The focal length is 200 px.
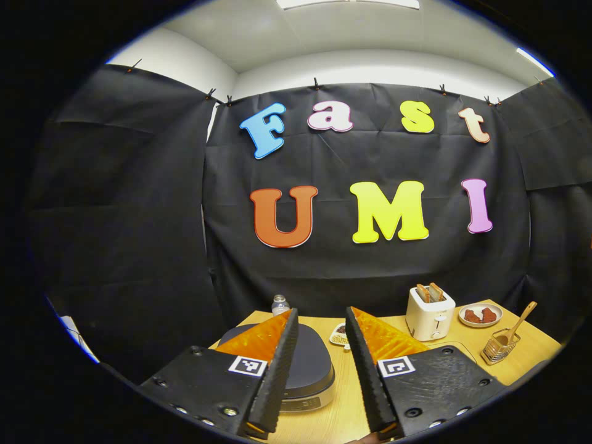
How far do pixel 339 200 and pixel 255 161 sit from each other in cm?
46.0

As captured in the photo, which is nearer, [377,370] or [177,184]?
[377,370]

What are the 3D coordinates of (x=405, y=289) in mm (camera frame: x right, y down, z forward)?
(457, 333, 700)

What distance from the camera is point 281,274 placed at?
0.836m

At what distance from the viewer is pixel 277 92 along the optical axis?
0.940 m

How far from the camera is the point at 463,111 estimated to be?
1.973 ft

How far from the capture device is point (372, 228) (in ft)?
2.524

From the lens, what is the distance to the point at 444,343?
0.367 metres

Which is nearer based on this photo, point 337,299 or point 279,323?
point 279,323

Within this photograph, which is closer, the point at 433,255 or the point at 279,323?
the point at 279,323

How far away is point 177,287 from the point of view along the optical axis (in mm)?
737

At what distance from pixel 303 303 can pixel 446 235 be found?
722 mm

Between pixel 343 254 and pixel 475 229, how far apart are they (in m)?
0.624

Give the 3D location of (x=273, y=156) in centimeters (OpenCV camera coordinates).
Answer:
(-11.7, -35.3, 89.9)

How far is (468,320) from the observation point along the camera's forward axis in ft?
1.337

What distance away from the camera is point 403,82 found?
0.765m

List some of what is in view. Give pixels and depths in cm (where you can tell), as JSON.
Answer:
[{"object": "wooden table", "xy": [337, 419]}, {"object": "toaster", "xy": [428, 311], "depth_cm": 41.0}, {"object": "closed rice cooker", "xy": [300, 364], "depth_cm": 26.0}]

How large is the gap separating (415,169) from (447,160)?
184 millimetres
